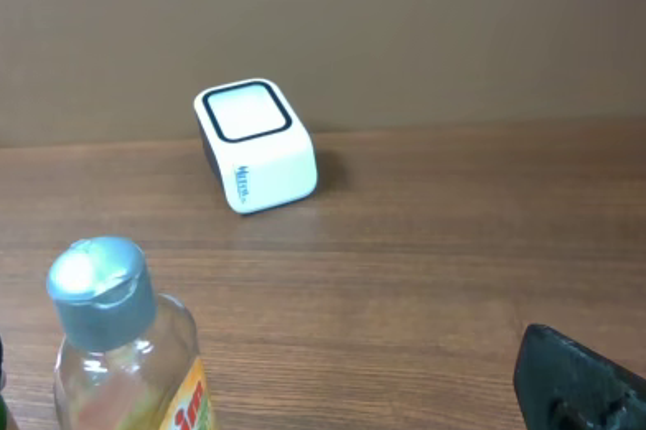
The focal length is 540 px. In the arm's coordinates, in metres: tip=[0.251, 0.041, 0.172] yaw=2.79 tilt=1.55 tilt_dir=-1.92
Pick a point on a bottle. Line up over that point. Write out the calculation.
Bottle: pixel (134, 404)
Spot straight below the gripper: below the image
Offset right in the image ≈ -0.050 m
Offset up in the image ≈ 0.052 m
Image right, in the arm's axes = (cos(yaw), sin(yaw)) = (cos(2.79), sin(2.79)) = (-0.939, 0.344)
Image up, in the arm's axes = (-sin(yaw), cos(yaw)) = (-0.344, -0.939)
Move = offset right · image right + offset up · image up = -0.050 · (-0.939, 0.344) + 0.052 · (-0.344, -0.939) = (0.029, -0.066) m
Target = tip + move = (0.251, 0.041) + (0.029, -0.066) = (0.280, -0.025) m
Distance to move = √(0.029² + (-0.066)²) = 0.072 m
Lined up already (within 0.02 m)? 0.072 ≥ 0.02, so no
